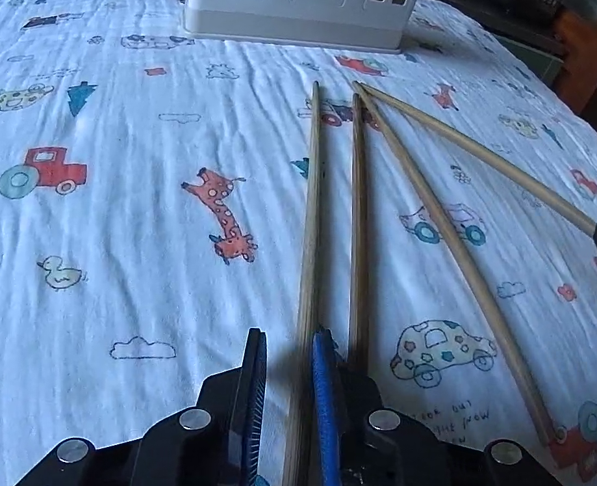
| extra camera distance pixel [238, 40] compared to pixel [451, 342] (centimeters) | 12.5 |
| the cloth @ [26, 244] depth from viewpoint (centimeters) | 13.5 |
| camera depth of pixel [491, 86] (centimeters) | 34.8 |
| pixel [409, 352] depth from viewpoint (centimeters) | 14.6 |
| pixel [451, 342]–the cloth @ [26, 244] distance (centimeters) | 17.7 |
| foreground pick, pixel [39, 423] vs pixel [150, 229] | pixel [39, 423] |
| camera depth of pixel [67, 265] (centimeters) | 13.5 |
| estimated 3D distance, pixel [150, 229] to pixel [67, 265] (centimeters) | 3.7 |
